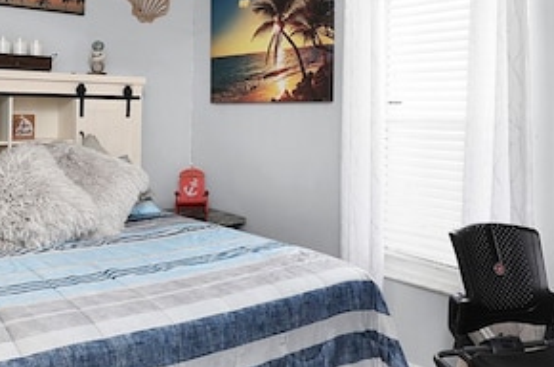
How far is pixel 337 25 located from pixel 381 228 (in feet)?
3.96

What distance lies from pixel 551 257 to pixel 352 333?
99cm

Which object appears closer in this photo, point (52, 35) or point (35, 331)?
point (35, 331)

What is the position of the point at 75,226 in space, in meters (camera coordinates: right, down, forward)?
(-0.94, 0.19, 2.80)

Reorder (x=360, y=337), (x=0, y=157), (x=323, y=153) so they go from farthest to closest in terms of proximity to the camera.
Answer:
(x=323, y=153), (x=0, y=157), (x=360, y=337)

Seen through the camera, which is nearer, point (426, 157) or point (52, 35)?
point (426, 157)

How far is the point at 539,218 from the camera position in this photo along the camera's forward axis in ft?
8.64

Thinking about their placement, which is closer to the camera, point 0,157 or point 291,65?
point 0,157

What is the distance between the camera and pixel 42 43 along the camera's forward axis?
3846 mm

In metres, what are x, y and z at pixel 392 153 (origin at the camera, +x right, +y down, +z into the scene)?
(0.63, -0.17, 3.23)

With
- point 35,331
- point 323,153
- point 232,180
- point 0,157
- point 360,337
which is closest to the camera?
point 35,331

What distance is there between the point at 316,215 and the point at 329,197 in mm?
161

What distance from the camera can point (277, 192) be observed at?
3934 mm

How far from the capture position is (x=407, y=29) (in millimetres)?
3075

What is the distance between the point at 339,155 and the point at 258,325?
1.63 m

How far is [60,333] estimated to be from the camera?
175 cm

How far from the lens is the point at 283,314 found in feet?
7.00

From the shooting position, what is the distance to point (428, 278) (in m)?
3.09

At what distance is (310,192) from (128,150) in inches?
50.8

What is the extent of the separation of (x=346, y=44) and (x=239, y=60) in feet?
3.61

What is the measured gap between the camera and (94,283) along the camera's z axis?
7.11 feet

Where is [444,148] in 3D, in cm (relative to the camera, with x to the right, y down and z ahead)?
(85, -19, 299)

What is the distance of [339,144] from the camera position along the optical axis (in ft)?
11.4
